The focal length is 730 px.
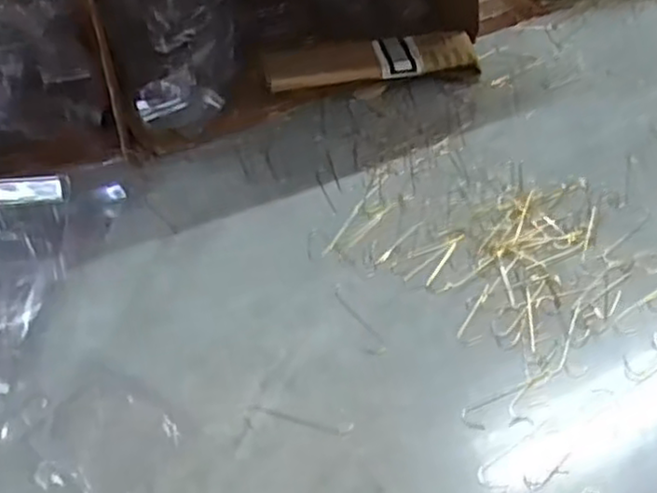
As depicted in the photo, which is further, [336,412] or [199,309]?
[199,309]

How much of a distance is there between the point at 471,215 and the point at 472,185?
3.5 centimetres

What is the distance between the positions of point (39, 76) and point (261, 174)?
0.225 metres

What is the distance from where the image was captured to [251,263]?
1.711ft

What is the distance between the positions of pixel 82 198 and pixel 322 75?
23.7cm

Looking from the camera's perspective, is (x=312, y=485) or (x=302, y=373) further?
(x=302, y=373)

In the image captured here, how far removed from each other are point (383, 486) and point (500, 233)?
0.692ft

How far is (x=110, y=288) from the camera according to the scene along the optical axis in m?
0.515

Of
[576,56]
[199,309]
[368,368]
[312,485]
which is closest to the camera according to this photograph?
[312,485]

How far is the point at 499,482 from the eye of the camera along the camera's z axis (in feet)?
1.210

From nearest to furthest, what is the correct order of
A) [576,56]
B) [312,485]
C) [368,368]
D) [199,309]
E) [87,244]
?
[312,485] < [368,368] < [199,309] < [87,244] < [576,56]

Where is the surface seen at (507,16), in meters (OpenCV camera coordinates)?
(0.200, -0.258, 0.806)

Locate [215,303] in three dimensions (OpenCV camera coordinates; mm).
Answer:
(-75, 38, 492)

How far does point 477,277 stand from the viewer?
48.3cm

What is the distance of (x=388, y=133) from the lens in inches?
24.83

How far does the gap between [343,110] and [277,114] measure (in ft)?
0.197

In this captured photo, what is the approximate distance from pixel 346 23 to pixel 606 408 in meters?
0.509

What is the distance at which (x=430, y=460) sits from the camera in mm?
385

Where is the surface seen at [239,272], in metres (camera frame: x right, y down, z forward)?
(-0.062, 0.018, 0.514)

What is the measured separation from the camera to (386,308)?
0.472 m

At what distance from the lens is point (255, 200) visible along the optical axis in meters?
0.582

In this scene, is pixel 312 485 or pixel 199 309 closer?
pixel 312 485

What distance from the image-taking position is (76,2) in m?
0.631
